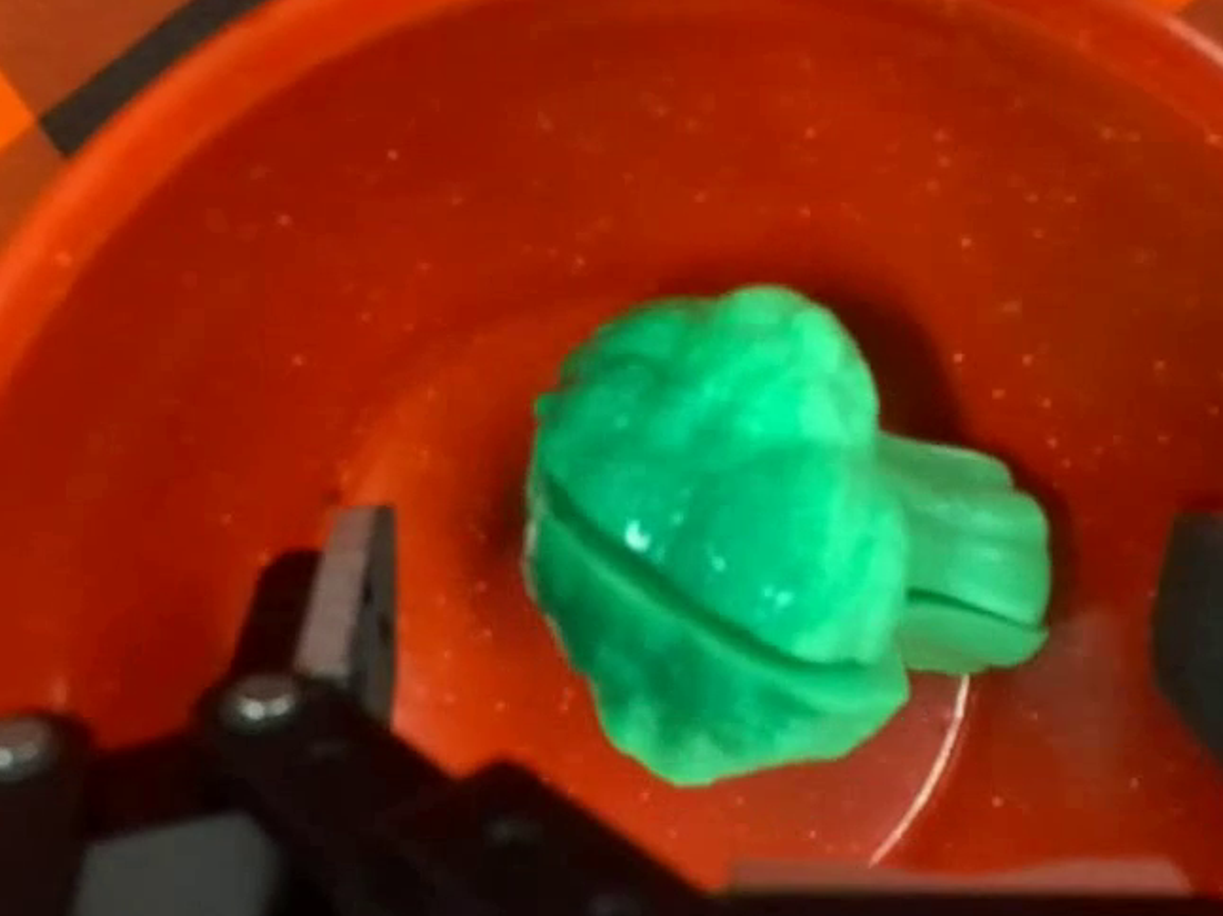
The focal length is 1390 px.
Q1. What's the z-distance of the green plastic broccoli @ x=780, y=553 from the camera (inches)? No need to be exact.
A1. roughly 5in

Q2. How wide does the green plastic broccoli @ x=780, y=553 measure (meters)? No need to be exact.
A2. roughly 0.05m

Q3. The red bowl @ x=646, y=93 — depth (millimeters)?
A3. roughly 148mm

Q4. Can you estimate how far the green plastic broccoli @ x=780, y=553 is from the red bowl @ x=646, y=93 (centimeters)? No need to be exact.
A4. roughly 5cm

